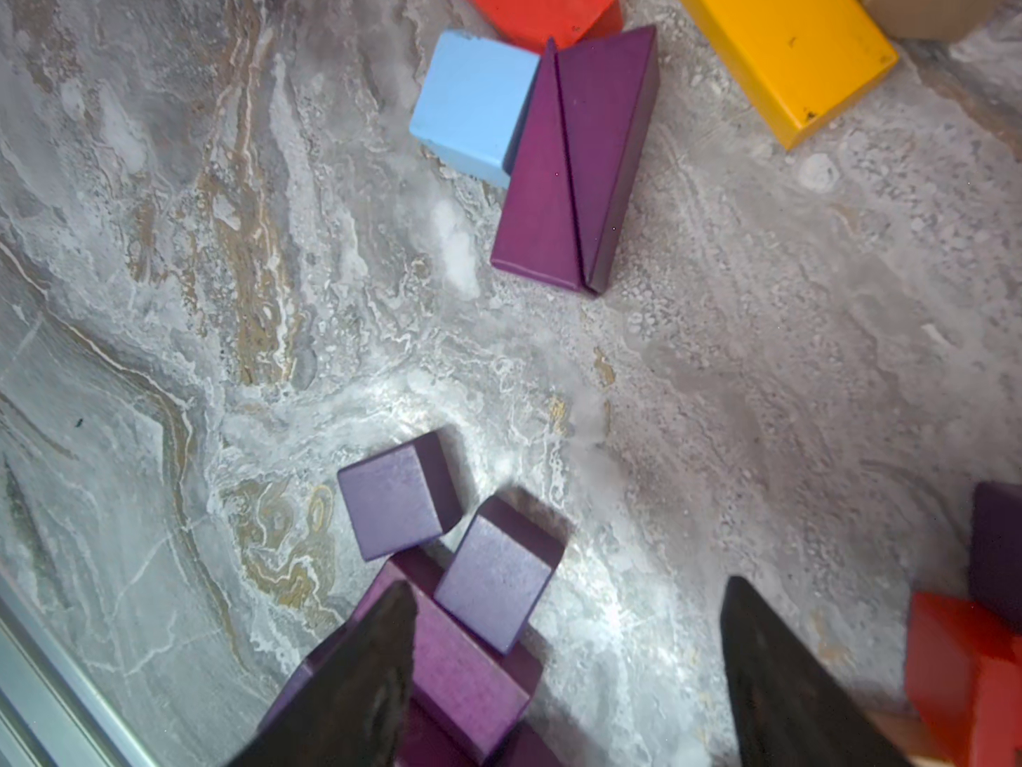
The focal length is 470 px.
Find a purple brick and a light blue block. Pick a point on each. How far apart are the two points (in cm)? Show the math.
Purple brick: pixel (399, 490), depth ≈ 15.0 cm
Light blue block: pixel (478, 80), depth ≈ 12.9 cm
Offset across the image ≈ 11.4 cm
Depth offset = 15.0 - 12.9 = 2.1 cm
Distance = sqrt(offset across the image^2 + depth offset^2) = sqrt(11.4^2 + 2.1^2) = 11.6 cm
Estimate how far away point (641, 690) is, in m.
0.15
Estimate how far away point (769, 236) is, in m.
0.14
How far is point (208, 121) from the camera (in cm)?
18.4
